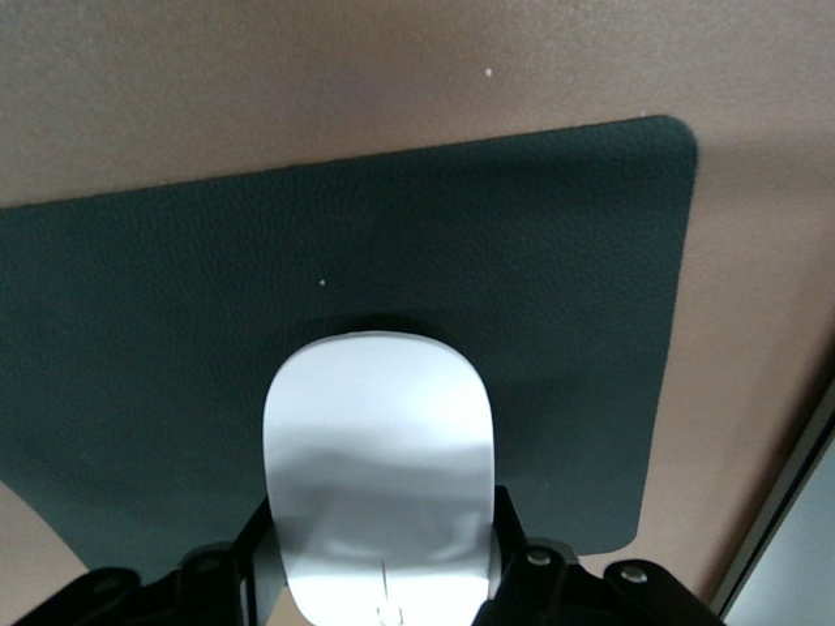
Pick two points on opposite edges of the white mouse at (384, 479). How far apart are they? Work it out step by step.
Physical span ≈ 5.8 cm
Edges: (267, 483), (493, 476)
Span in the image = √((493 − 267)² + (483 − 476)²) = 226 px
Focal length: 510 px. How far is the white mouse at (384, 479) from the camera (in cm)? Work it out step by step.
Depth = focal length × physical span / span in the image = 510 × 5.8 / 226 = 13.1 cm
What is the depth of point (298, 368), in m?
0.12
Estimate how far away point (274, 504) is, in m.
0.13
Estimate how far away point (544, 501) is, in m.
0.18
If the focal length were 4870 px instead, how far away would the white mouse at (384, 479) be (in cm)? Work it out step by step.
Depth = focal length × physical span / span in the image = 4870 × 5.8 / 226 = 125.0 cm
